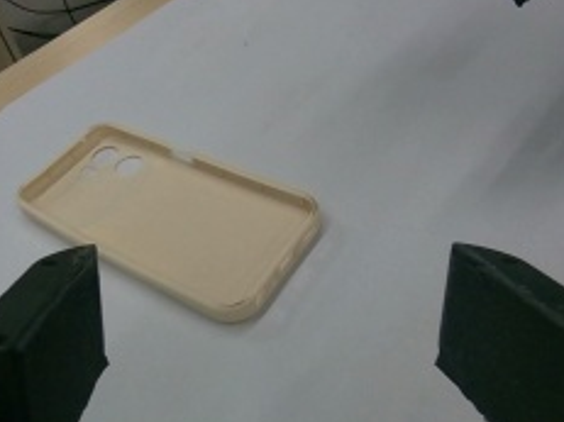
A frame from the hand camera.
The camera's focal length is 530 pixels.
Say whether the point at 521,198 sits closer to the lens than the point at 150,147 does.
(A) No (B) Yes
(B) Yes
Find the distance between the point at 30,301 and the camera.
(A) 4.7 cm (B) 12.4 cm (C) 7.6 cm
(C) 7.6 cm
I want the one farther from the camera, the point at 8,8 or the point at 518,411.
(A) the point at 8,8 (B) the point at 518,411
(A) the point at 8,8
distance from camera to the point at 345,196?
(A) 14.4 cm (B) 57.2 cm (C) 28.7 cm
(C) 28.7 cm
Let me know the depth of the point at 294,69.
(A) 37.7 cm (B) 12.5 cm (C) 21.7 cm (D) 7.2 cm
(A) 37.7 cm
what's the real distance the point at 30,301 to the point at 345,196
(A) 15.5 cm (B) 46.7 cm (C) 22.3 cm (D) 32.3 cm
(C) 22.3 cm
How far are the point at 294,69 and the point at 8,8 from each other?
(A) 215.3 cm (B) 571.2 cm (C) 350.7 cm
(A) 215.3 cm
